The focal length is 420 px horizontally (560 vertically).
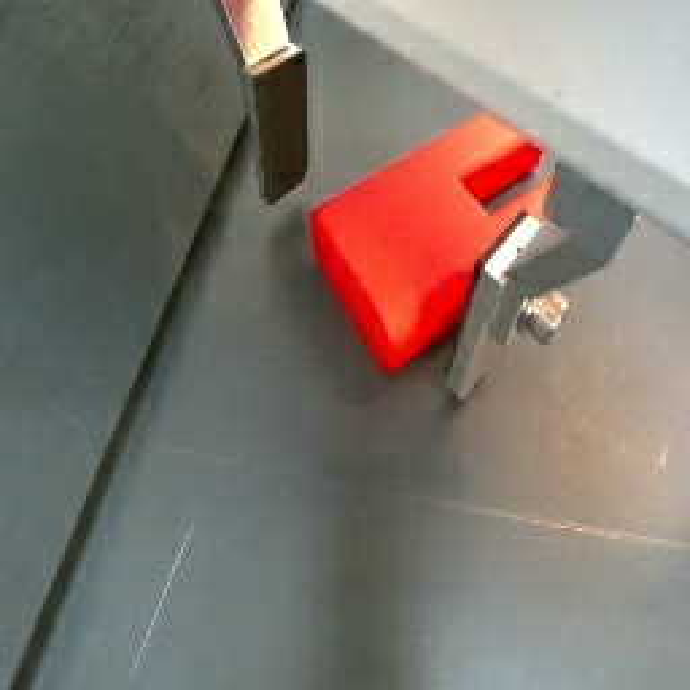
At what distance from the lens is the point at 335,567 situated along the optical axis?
0.115 meters

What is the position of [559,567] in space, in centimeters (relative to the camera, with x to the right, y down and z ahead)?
(6.0, 4.5, 11.3)

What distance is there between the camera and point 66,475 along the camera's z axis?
11.5 centimetres

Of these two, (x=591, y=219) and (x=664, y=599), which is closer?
(x=591, y=219)

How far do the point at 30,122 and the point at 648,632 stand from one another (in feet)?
0.660

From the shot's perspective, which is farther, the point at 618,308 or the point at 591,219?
the point at 618,308

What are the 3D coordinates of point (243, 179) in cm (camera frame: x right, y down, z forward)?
(-4.1, -5.6, 18.7)

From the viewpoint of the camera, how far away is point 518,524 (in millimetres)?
119

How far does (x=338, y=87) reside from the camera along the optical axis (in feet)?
0.706

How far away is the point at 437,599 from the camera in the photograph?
0.364 feet

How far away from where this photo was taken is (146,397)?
14.0 centimetres

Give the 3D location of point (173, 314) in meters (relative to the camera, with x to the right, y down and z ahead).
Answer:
(-0.060, -0.009, 0.155)

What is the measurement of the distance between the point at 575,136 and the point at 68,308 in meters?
0.131

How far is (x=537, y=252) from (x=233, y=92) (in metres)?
0.150

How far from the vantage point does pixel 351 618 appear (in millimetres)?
110

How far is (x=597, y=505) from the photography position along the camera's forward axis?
12.0 centimetres

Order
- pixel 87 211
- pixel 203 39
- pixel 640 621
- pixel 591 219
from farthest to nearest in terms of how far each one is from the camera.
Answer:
pixel 203 39 > pixel 87 211 > pixel 640 621 > pixel 591 219

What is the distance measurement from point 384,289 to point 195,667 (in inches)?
3.67

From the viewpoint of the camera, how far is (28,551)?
0.348 ft

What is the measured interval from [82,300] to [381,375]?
9.5cm

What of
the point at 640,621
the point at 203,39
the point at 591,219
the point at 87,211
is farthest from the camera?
the point at 203,39

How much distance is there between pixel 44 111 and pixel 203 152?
0.056 meters

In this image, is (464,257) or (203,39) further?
(203,39)
